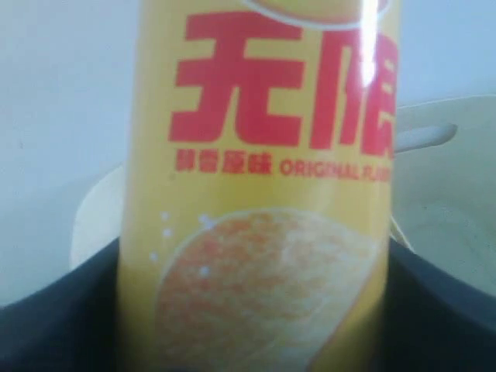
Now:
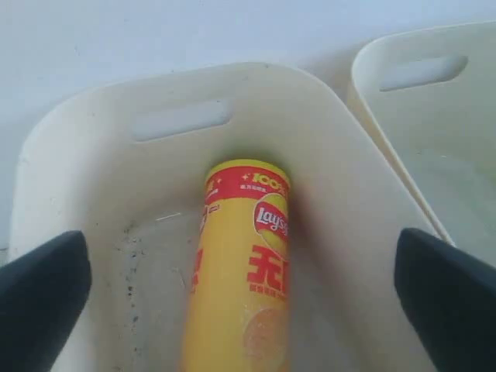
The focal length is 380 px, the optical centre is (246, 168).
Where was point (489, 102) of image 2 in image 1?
[484, 161]
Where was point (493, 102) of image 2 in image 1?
[487, 161]
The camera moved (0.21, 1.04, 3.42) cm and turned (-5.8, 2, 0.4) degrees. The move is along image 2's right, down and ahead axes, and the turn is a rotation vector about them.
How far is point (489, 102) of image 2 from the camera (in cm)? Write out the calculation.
In image 1: (484, 161)
Lens distortion: small
With the camera's turn undone = (484, 161) rotated by (5.8, -2, -0.4) degrees = (467, 121)
Disparity in x = 467 − 489 = -22 px
Pixels from centre = 467 − 246 = 221 px
Depth = (focal length × move right − pixels from centre × move ahead) ÷ disparity = (380 × 0.21 − 221 × 3.42) ÷ (-22) = (79.8 − 755.82) ÷ (-22) = -676.02 ÷ (-22) = 30.7 cm
